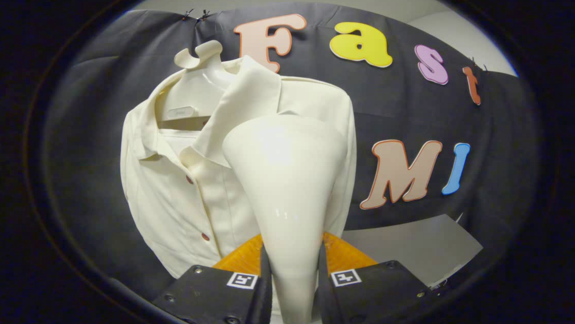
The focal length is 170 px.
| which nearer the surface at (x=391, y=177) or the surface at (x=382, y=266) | surface at (x=382, y=266) |
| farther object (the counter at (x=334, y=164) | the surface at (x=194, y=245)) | counter not found |
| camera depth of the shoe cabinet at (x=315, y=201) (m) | can't see any shoe cabinet |
